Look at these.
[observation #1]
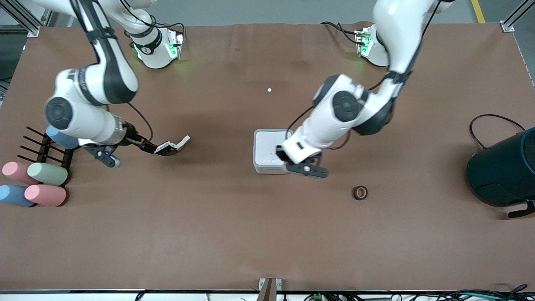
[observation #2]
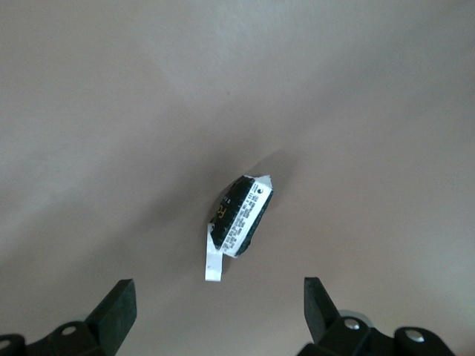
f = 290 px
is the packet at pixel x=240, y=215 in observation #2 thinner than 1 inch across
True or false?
False
